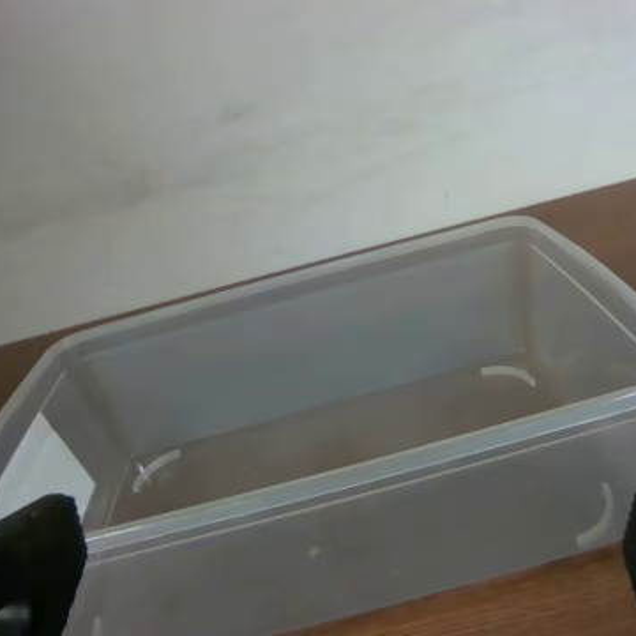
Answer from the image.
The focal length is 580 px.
**Question:** What's the spacing between the jaw tips and the container @ <366, 431>? Use m. Leave out the unit.
**Answer:** 0.282

